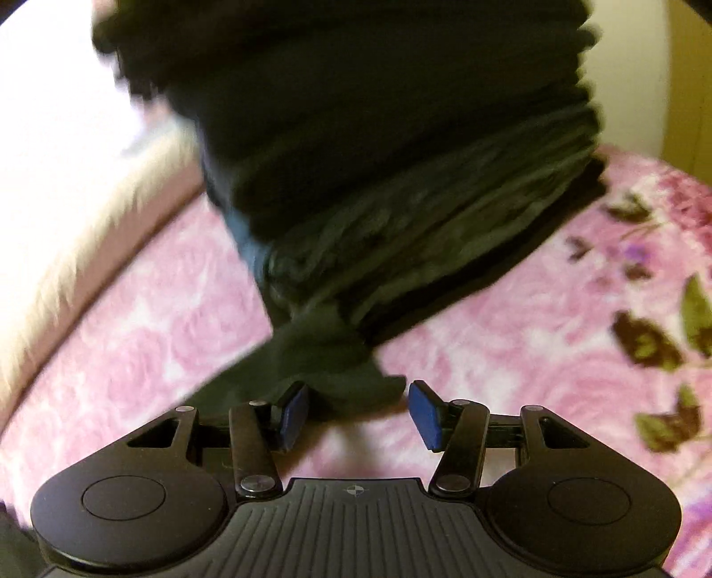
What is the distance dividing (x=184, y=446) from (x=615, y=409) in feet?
0.81

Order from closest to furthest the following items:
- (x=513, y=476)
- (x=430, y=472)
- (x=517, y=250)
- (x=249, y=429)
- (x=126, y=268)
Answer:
(x=513, y=476), (x=249, y=429), (x=430, y=472), (x=517, y=250), (x=126, y=268)

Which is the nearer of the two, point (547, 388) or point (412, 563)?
point (412, 563)

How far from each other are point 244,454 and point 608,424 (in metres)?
0.22

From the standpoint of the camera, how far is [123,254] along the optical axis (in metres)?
0.42

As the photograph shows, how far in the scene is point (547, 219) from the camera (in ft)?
0.91

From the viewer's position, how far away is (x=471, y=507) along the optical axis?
0.05m

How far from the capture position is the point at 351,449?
201 millimetres

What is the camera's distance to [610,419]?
169mm

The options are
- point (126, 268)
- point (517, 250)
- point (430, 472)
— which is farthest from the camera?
point (126, 268)

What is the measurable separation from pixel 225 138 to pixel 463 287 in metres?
0.20

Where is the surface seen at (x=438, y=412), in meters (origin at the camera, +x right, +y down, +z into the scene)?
(0.026, 0.034, 0.103)

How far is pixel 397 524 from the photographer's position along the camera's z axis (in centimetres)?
4.6

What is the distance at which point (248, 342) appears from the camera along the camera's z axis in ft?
0.92

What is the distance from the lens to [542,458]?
61mm

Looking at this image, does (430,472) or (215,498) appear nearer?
(215,498)

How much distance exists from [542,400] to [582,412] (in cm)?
3.2

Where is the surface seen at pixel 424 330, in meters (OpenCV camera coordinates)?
(0.048, 0.016, 0.244)

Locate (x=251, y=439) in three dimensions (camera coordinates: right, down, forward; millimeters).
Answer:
(-28, 33, 77)

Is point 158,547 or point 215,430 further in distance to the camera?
point 215,430

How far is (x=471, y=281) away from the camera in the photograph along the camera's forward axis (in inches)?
10.09

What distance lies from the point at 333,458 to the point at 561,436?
15.7cm
